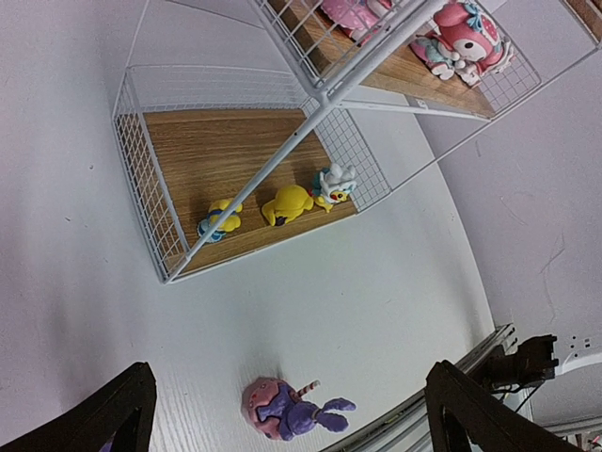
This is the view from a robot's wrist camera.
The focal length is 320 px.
[request] Toward which side of the image, left or right, must the bottom tier seen at (210, 151) move to be horizontally centred?
[reply] Right
[request] To get the bottom tier seen at (210, 151) over to the pink toy seen at (356, 16), would it have to move closer to the camera or farther from the camera?
[reply] Closer
[request] If the gripper moves right, does it get farther from the pink-and-white toy seen at (468, 49)? Yes or no?
[reply] No
[request] Should the gripper move right or left so that it ends up closer to the pink toy seen at (356, 16)?
[reply] Right
[request] camera-relative depth of the pink-and-white toy seen at (468, 49) versus the yellow toy seen at (293, 200): farther or closer?
[reply] Closer
[request] Which direction, right or left, would a robot push the pink-and-white toy seen at (468, 49) to get it to the yellow toy seen at (293, 200)?
[reply] Left
[request] Relative to the photo, should the pink toy seen at (356, 16) be pushed down or up so it arrives at the yellow toy seen at (293, 200)?
[reply] Down
[request] Which way, up or down in the image, would the yellow toy seen at (293, 200) have to slide to end up at the pink-and-white toy seen at (468, 49)?
[reply] Up
